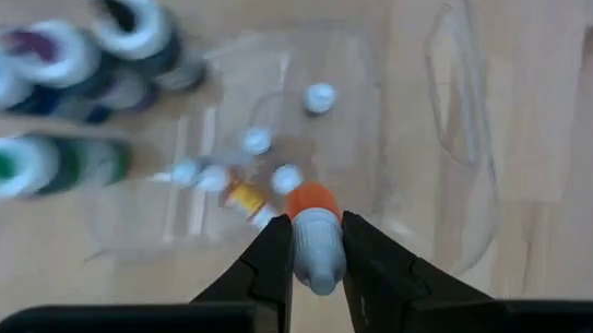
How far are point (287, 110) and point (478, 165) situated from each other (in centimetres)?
14.6

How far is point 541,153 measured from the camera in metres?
0.27

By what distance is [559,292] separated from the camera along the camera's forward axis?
0.27m

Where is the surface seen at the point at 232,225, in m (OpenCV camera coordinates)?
(-0.048, 0.043, 0.259)

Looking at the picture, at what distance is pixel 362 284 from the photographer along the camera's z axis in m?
0.08

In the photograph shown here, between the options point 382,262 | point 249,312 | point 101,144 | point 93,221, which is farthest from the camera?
point 93,221

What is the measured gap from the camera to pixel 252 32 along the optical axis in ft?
0.84

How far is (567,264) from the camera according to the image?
0.27 meters

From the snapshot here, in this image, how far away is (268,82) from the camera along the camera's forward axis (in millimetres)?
257

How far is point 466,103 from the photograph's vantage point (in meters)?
0.26

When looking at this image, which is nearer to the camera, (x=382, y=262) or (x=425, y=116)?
(x=382, y=262)

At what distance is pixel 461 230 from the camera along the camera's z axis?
10.45 inches

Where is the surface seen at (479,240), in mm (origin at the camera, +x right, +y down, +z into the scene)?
(135, 55, 266)

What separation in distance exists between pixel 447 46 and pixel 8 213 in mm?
349

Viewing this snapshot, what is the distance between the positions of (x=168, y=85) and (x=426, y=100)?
0.596 ft

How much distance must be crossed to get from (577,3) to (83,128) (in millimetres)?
375

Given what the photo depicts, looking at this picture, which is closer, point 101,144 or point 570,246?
point 101,144

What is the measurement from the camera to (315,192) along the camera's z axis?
4.64 inches

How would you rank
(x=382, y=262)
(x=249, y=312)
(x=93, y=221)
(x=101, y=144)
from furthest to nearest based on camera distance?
(x=93, y=221) > (x=101, y=144) > (x=382, y=262) > (x=249, y=312)

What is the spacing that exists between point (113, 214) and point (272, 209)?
0.12 m

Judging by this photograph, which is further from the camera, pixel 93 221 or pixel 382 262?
pixel 93 221

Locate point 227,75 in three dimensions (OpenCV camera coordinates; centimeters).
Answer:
(-5.1, -6.6, 25.6)

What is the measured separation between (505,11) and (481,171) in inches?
4.68
